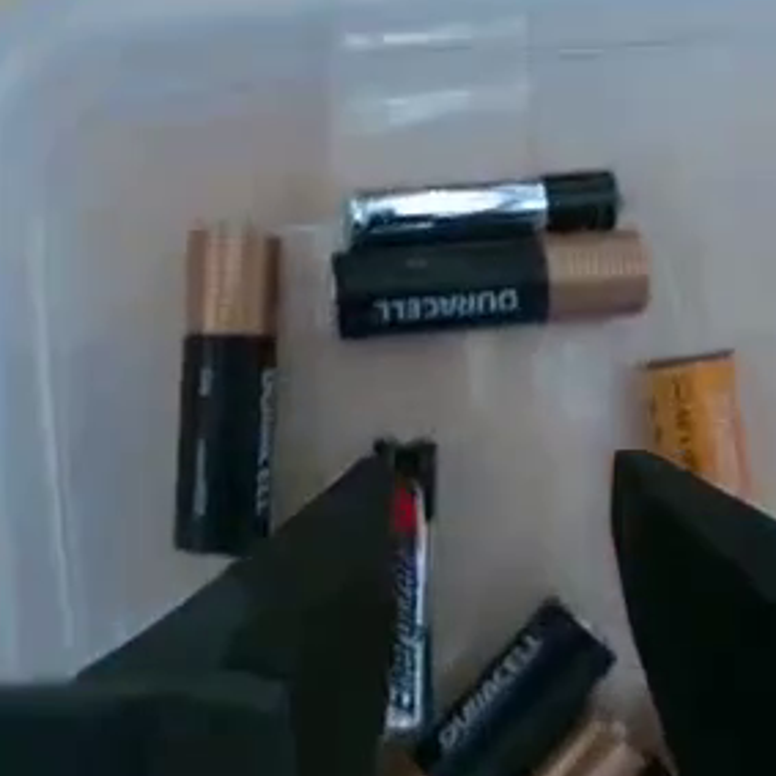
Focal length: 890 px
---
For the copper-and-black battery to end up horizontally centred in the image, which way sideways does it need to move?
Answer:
right
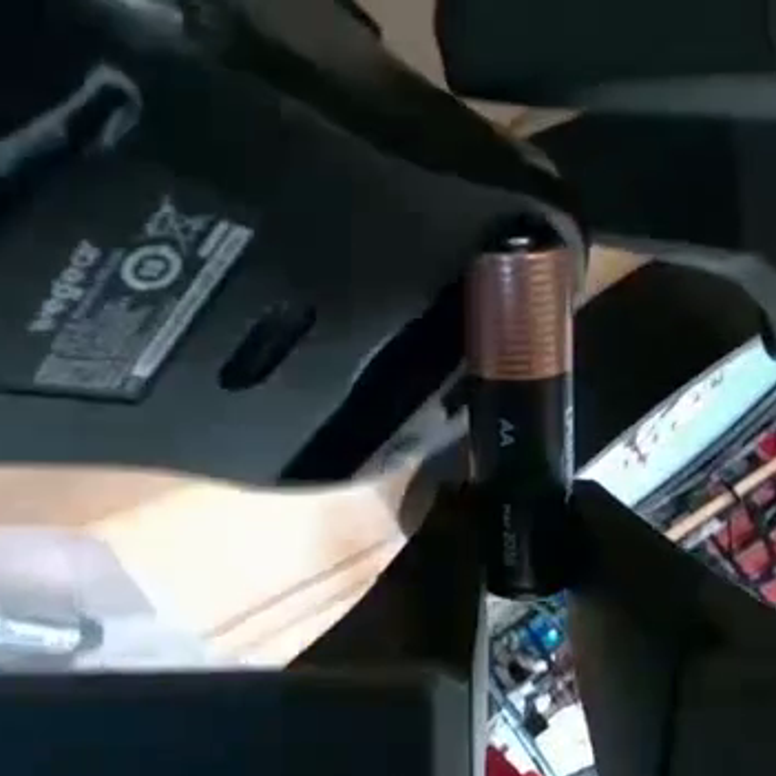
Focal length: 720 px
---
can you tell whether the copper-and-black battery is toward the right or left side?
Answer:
right
